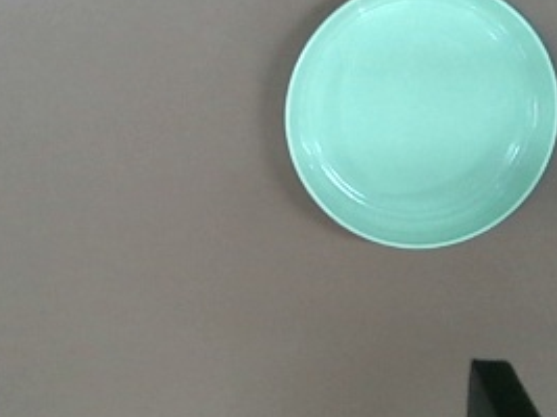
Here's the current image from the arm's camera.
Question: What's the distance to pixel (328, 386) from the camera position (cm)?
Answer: Approx. 67.3 cm.

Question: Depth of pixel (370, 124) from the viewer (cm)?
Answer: Approx. 60.4 cm.

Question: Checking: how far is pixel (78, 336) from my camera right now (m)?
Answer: Approx. 0.656 m.

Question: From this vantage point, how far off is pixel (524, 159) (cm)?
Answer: Approx. 60.4 cm.

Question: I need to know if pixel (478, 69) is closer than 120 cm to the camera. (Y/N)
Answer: Y.

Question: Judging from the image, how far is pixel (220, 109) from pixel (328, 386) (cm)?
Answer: Approx. 24.2 cm.

